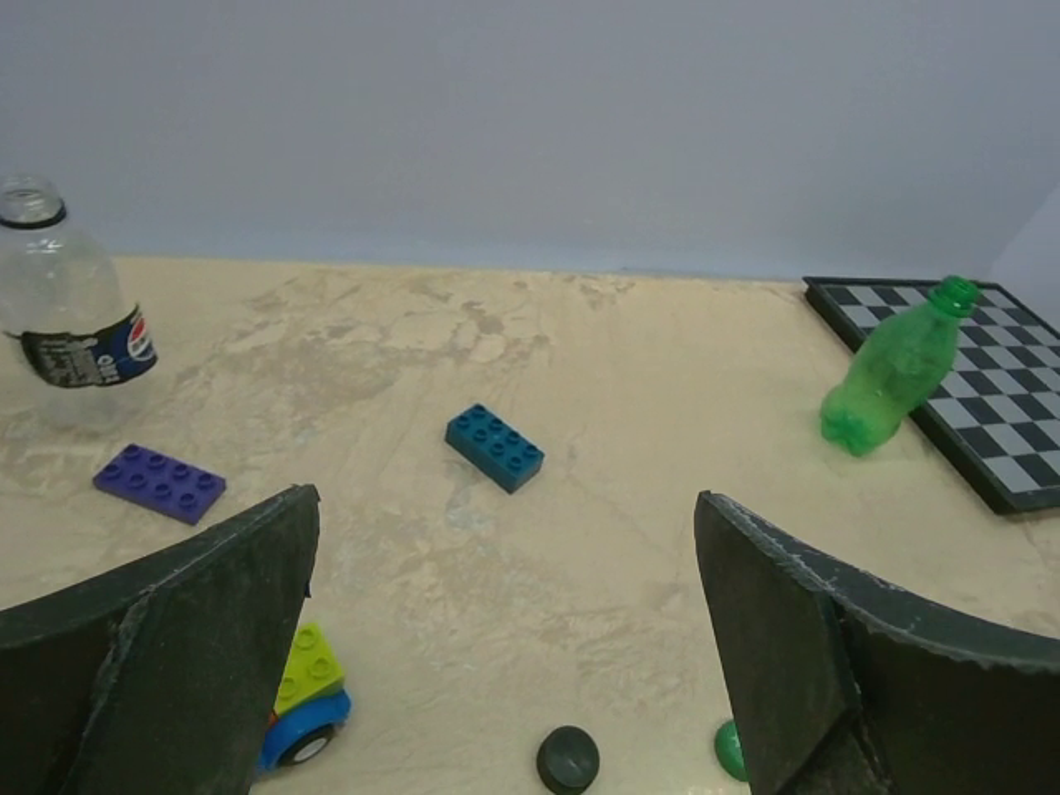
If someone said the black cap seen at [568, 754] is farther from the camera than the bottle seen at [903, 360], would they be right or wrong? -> wrong
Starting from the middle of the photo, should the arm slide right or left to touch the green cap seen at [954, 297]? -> right
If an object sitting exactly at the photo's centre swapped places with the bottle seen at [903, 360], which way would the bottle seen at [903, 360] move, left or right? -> left
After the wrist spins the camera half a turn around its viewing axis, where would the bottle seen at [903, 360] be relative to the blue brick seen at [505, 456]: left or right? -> left
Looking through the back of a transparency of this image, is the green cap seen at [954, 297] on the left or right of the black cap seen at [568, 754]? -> left
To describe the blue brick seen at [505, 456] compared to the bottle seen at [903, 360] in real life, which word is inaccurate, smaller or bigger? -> bigger
